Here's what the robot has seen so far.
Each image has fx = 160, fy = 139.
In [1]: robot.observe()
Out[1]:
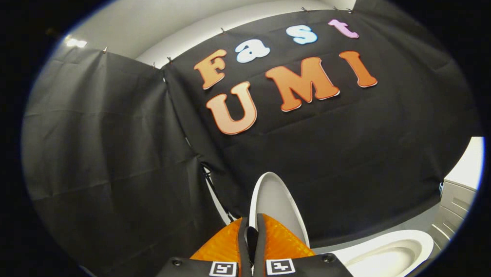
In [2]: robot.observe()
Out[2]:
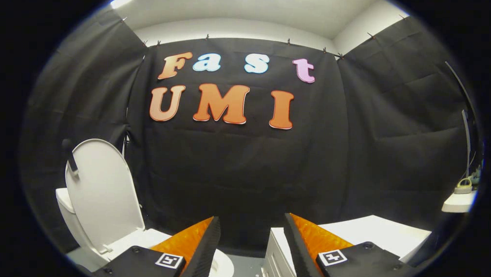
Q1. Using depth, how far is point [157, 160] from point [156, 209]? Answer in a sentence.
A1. In the real scene, point [157, 160] and point [156, 209] are separated by 520 mm, point to point.

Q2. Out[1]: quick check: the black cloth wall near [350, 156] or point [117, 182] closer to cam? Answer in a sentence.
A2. In the comparison between the black cloth wall near [350, 156] and point [117, 182], the closer to the camera is point [117, 182].

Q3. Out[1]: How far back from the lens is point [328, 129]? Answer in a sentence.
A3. Point [328, 129] appears at a camera distance of 862 mm.

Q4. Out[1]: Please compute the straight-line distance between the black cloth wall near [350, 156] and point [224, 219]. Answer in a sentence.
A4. From the black cloth wall near [350, 156] to point [224, 219] it is 1103 mm.

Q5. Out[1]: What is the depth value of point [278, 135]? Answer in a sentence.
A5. As far as I can tell, point [278, 135] is 985 mm from the camera.

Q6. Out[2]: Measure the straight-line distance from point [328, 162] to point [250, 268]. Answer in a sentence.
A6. From point [328, 162] to point [250, 268] it is 1108 mm.

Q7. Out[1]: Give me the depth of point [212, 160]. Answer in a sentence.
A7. The estimated depth of point [212, 160] from the camera is 1214 mm.

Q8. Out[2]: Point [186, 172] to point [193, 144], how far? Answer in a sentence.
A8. Taking depth into account, point [186, 172] and point [193, 144] are 242 mm apart.

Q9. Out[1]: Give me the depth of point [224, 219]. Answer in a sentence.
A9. Point [224, 219] lies at roughly 1157 mm from the camera.

